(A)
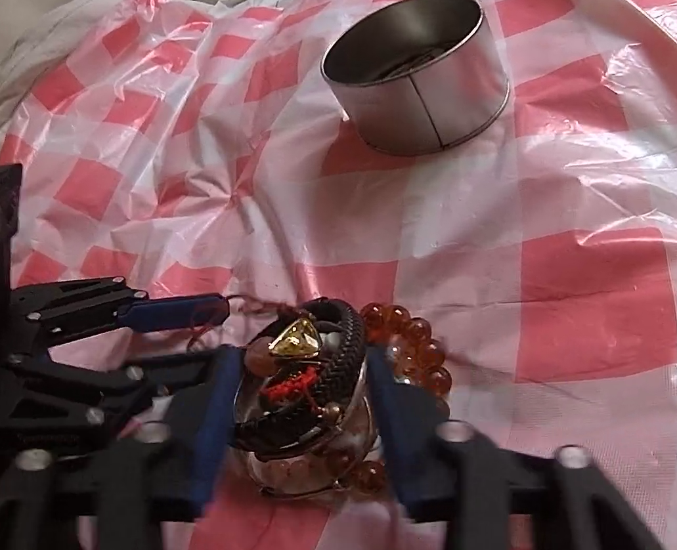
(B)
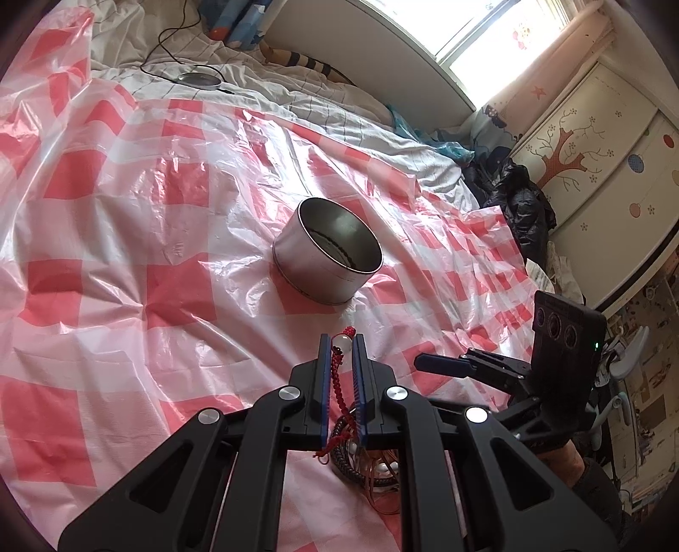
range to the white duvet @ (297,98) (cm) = 59.5
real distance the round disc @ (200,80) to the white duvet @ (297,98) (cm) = 29.4
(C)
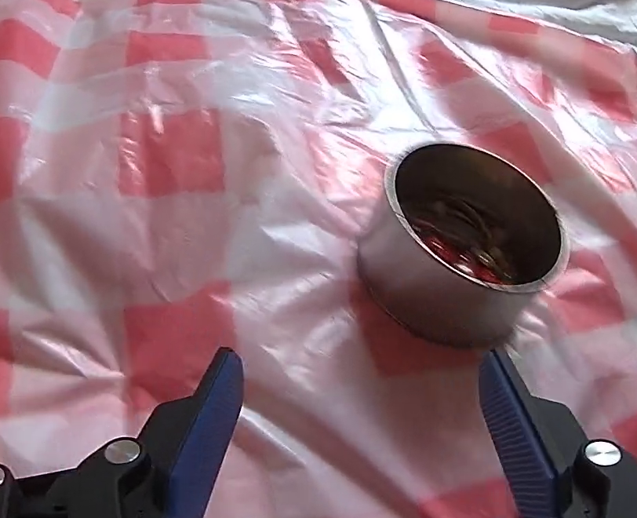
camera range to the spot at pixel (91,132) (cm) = 24.1
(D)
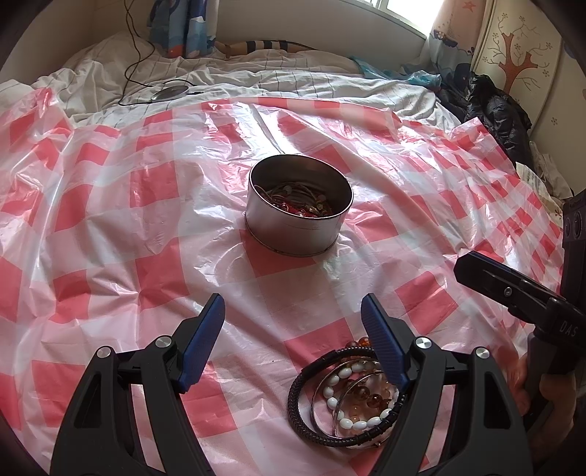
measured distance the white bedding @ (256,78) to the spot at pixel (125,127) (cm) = 41.8
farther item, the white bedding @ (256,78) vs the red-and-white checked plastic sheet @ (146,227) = white bedding
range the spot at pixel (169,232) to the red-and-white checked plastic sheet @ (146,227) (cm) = 2.9
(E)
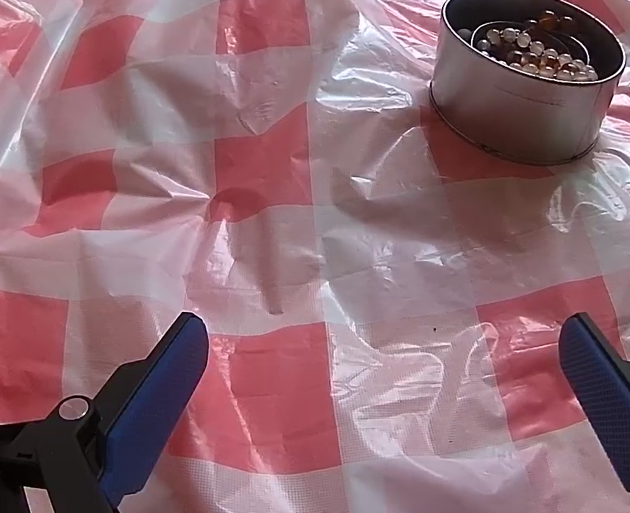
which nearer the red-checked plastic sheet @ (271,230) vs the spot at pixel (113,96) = red-checked plastic sheet @ (271,230)
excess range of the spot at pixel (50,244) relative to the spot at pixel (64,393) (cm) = 2.5
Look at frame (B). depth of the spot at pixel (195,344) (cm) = 15.3
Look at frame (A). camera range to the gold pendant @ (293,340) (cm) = 15.3
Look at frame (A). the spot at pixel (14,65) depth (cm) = 36.1
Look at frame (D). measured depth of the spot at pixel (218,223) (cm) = 20.4
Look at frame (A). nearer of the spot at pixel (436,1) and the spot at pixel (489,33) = spot at pixel (489,33)
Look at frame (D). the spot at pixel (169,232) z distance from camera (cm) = 18.8
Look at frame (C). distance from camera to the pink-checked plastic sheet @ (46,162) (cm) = 22.0
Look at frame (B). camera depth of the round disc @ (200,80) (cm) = 37.5
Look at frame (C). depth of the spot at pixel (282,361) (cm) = 20.3
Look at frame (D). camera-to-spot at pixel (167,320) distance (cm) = 15.0
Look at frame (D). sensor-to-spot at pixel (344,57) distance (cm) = 77.7
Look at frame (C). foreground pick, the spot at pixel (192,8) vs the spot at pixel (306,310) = spot at pixel (306,310)
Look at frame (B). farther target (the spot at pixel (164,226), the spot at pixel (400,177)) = spot at pixel (400,177)
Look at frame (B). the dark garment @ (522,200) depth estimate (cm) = 87.0
